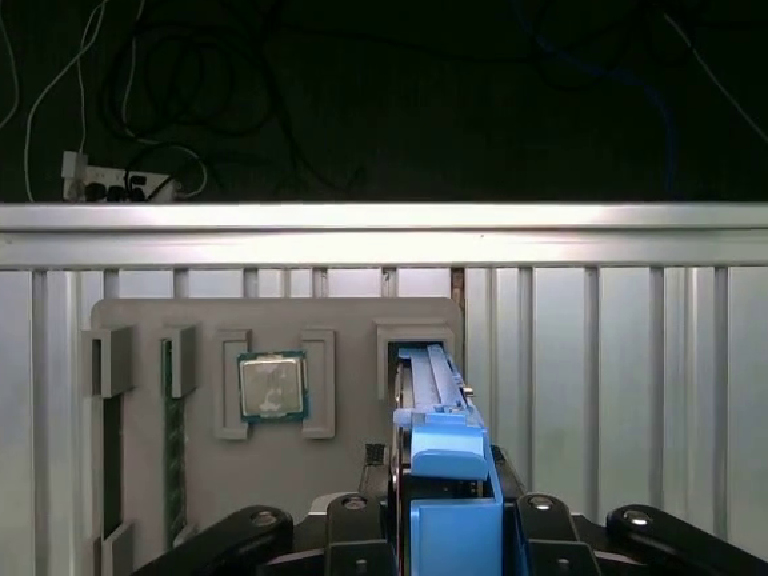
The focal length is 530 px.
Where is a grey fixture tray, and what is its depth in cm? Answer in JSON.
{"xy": [344, 316], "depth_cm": 29.4}
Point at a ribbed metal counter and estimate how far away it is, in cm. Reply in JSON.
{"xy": [650, 378], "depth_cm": 31.2}
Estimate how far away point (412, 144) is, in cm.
113.7
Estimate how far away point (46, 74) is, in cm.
111.0
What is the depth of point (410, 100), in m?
1.14
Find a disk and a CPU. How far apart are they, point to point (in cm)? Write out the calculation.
Disk: pixel (436, 391), depth ~ 17.5 cm
CPU: pixel (272, 386), depth ~ 28.3 cm
Offset across the image ~ 8.6 cm
Depth offset = 28.3 - 17.5 = 10.8 cm
Distance = sqrt(offset across the image**2 + depth offset**2) = sqrt(8.6**2 + 10.8**2) = 13.8 cm
